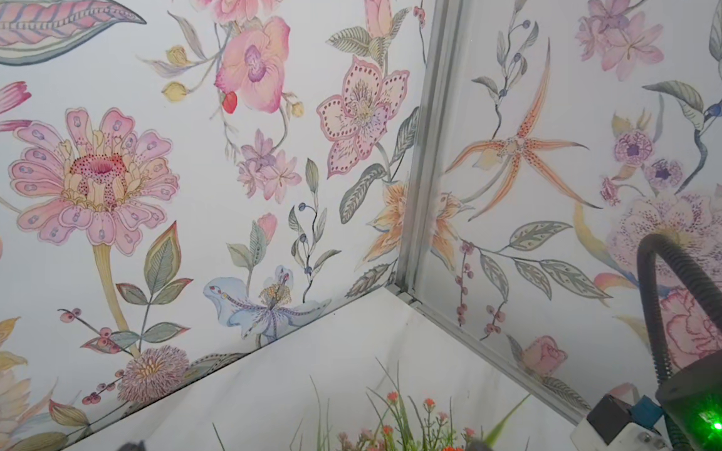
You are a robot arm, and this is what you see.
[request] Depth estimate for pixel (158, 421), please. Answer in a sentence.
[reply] Pixel (158, 421) is at a depth of 48.2 centimeters.
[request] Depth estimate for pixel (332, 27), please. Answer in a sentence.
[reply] Pixel (332, 27) is at a depth of 51.3 centimeters.
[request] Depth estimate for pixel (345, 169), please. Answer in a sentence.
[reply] Pixel (345, 169) is at a depth of 61.4 centimeters.
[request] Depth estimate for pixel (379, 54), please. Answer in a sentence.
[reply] Pixel (379, 54) is at a depth of 58.1 centimeters.
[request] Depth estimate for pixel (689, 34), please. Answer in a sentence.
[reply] Pixel (689, 34) is at a depth of 46.7 centimeters.
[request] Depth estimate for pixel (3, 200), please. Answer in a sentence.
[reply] Pixel (3, 200) is at a depth of 33.3 centimeters.
